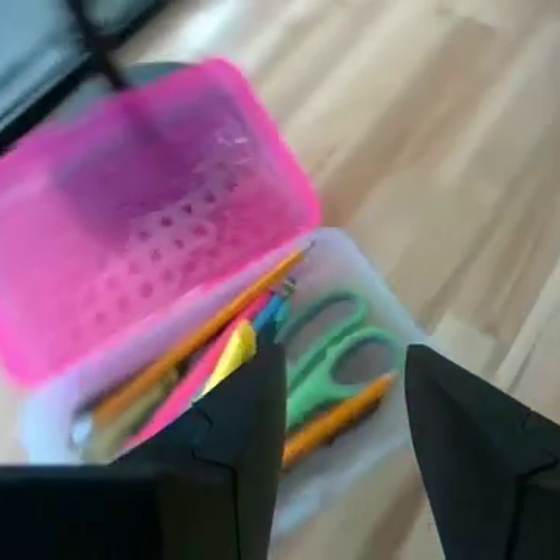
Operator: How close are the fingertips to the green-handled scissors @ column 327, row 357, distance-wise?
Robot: 19.2 cm
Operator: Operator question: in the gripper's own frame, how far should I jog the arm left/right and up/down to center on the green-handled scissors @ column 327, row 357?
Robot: right by 0.1 cm; down by 8.8 cm
